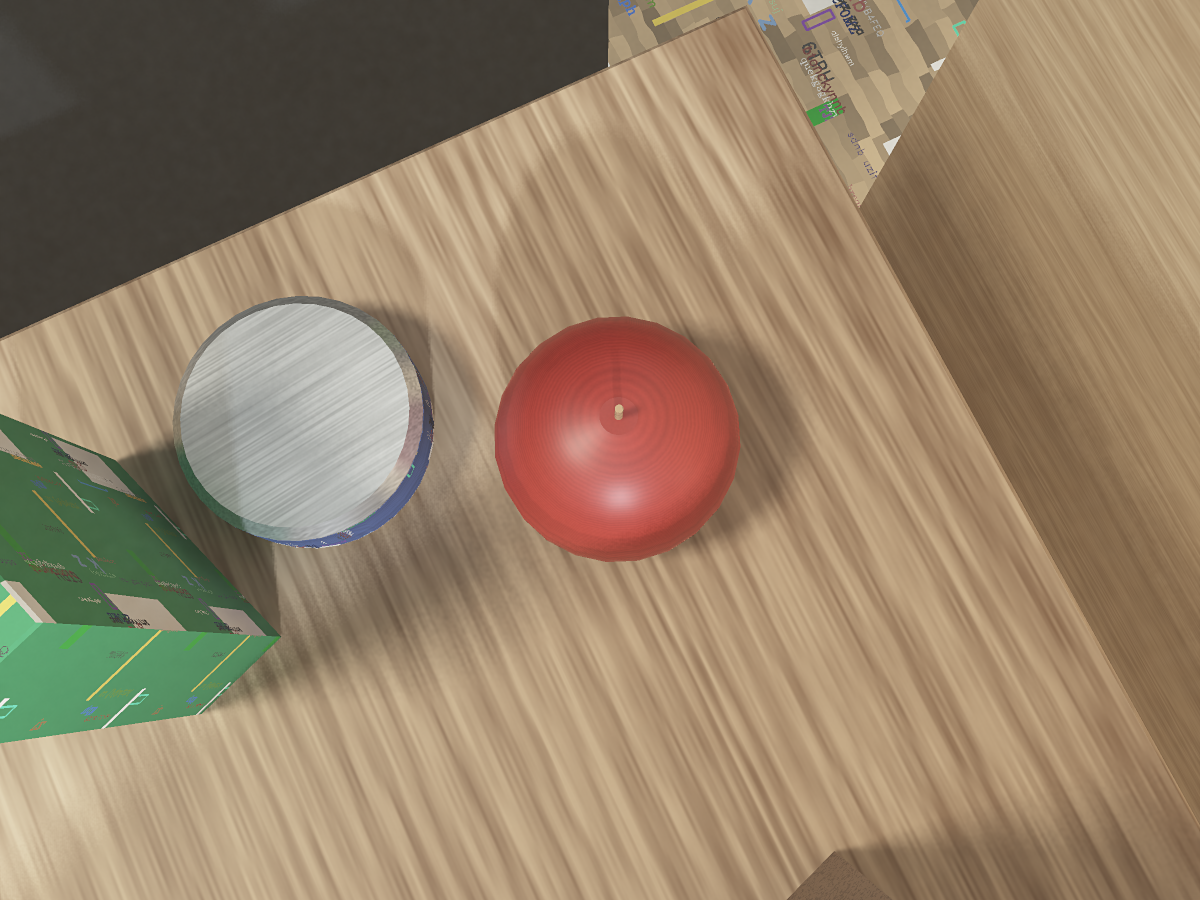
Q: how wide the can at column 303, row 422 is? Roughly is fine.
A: 3 inches
